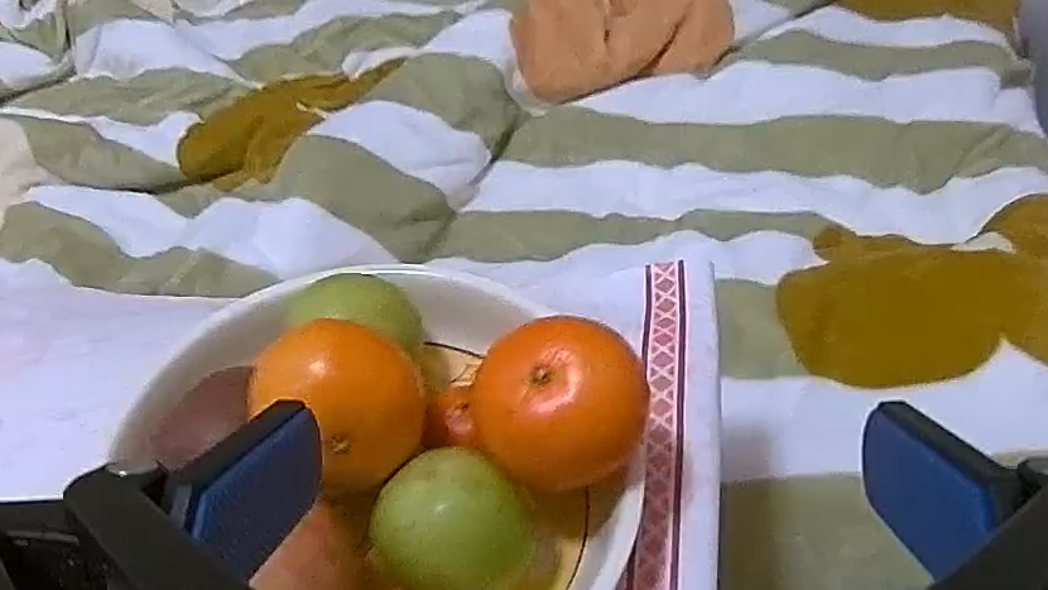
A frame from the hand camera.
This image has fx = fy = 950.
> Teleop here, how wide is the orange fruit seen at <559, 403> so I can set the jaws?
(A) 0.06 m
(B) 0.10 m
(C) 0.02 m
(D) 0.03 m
(A)
